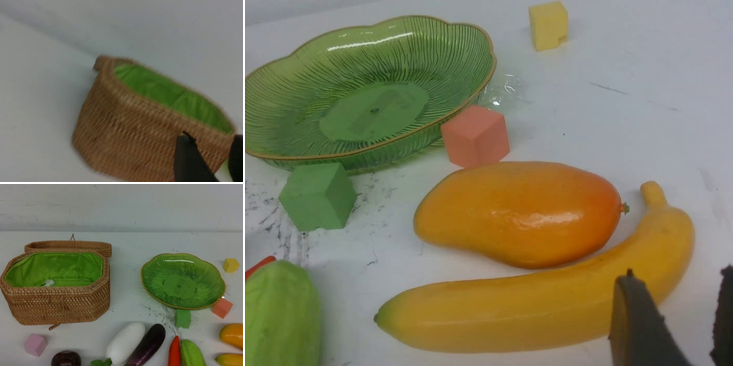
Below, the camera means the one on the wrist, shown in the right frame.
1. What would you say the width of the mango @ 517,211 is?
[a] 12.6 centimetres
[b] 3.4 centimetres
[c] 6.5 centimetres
[c]
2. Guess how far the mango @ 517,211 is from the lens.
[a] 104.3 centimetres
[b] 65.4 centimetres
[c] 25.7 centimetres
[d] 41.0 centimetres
[c]
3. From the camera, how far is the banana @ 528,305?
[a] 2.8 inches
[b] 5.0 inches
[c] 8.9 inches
[c]
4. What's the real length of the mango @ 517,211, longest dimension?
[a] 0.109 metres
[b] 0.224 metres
[a]
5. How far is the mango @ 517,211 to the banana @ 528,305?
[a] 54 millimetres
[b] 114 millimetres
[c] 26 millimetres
[a]
